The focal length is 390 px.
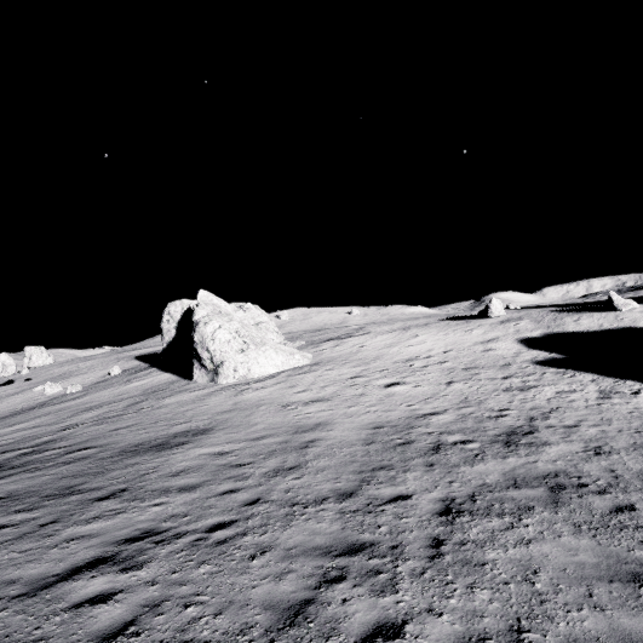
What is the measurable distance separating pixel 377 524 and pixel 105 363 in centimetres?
6058

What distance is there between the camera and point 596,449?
1130 cm

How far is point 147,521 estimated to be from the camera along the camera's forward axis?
8.42 meters

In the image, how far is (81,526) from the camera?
843 centimetres

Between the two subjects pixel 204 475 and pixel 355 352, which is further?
pixel 355 352

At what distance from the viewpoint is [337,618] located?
5083 mm

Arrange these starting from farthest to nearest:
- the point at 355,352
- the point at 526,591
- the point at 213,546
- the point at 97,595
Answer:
1. the point at 355,352
2. the point at 213,546
3. the point at 97,595
4. the point at 526,591

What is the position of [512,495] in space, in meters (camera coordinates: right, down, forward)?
(4.02, 3.68, 8.63)

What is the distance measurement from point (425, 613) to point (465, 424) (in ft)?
33.5

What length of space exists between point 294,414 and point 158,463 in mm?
6410

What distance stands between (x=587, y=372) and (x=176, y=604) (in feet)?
73.9

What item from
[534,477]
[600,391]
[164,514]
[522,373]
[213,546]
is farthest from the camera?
[522,373]

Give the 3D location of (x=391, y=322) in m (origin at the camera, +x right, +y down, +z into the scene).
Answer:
(8.22, 0.15, 46.40)

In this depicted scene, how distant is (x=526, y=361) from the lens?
2436 cm

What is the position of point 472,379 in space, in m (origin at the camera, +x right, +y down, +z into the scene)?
(8.04, 3.10, 21.31)

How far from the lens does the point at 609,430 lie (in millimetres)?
13042

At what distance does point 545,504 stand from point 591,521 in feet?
2.85

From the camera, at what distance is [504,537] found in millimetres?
6909

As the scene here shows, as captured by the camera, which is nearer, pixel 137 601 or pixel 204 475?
pixel 137 601

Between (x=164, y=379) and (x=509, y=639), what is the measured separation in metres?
33.8

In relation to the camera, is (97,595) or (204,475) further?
(204,475)

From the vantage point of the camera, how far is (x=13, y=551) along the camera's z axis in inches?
296

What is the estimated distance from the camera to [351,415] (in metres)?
16.6
